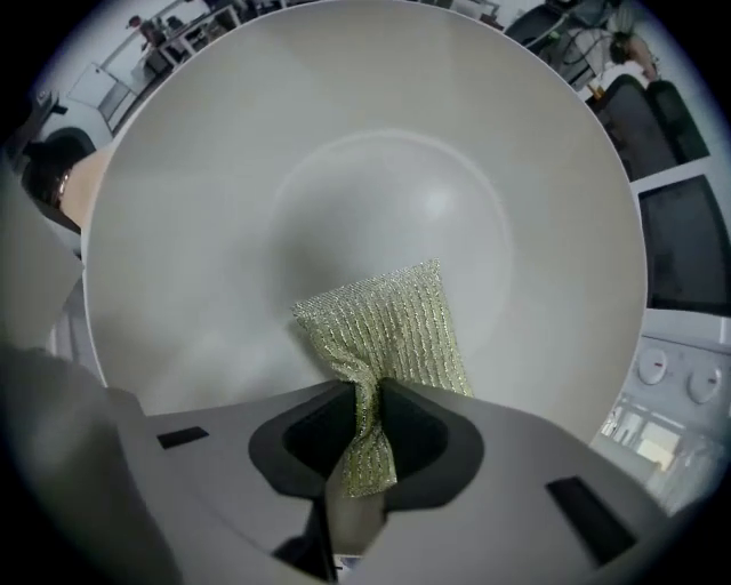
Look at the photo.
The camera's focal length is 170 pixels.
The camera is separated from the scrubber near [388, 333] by 116 mm.
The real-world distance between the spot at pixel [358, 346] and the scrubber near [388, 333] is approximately 23 mm.
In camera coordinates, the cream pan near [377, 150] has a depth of 112 mm.
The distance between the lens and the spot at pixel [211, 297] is 119 mm.
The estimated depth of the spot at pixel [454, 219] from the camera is 120 mm.
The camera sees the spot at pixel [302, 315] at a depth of 113 mm.
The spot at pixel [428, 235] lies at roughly 121 mm from the camera.
